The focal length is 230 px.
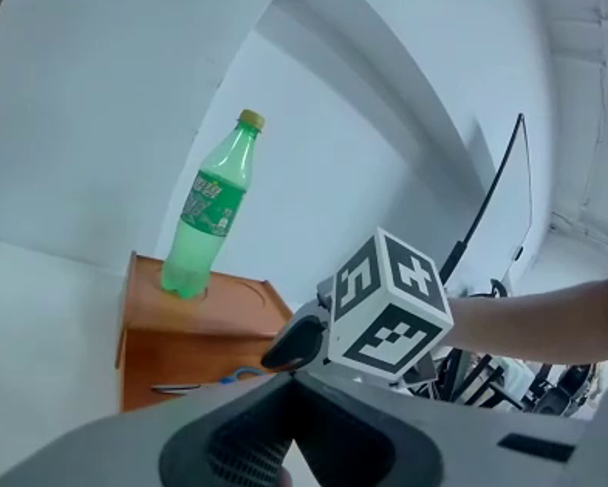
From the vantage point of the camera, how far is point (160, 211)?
0.35 metres

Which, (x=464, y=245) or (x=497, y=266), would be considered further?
(x=497, y=266)

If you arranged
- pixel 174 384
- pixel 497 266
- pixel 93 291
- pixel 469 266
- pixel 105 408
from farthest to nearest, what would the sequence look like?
pixel 497 266 → pixel 469 266 → pixel 93 291 → pixel 174 384 → pixel 105 408

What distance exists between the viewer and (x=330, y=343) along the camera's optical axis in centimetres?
15.3

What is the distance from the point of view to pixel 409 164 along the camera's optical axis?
0.86 m

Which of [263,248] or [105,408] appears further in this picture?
[263,248]

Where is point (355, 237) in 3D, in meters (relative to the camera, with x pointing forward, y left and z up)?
(0.879, -0.193, 0.025)

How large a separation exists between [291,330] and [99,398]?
0.21m

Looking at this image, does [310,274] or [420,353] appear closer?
[420,353]

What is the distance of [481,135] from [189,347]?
3.857 ft

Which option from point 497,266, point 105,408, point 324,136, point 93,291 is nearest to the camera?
point 105,408

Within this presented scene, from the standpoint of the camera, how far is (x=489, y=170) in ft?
3.10

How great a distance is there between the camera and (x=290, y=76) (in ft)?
1.74

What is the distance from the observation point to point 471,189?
1.08 metres

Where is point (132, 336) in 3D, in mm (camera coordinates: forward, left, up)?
(192, 175, -94)

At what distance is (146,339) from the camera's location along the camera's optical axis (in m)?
0.20

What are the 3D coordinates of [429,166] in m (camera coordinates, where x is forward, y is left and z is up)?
(0.929, -0.536, 0.334)

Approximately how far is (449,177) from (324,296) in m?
1.14

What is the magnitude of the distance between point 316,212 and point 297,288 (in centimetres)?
28.7

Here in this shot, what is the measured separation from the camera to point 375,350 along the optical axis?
14.3cm

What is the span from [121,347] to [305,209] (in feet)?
1.98

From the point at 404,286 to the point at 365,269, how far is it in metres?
0.03

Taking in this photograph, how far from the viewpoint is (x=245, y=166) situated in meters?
0.25
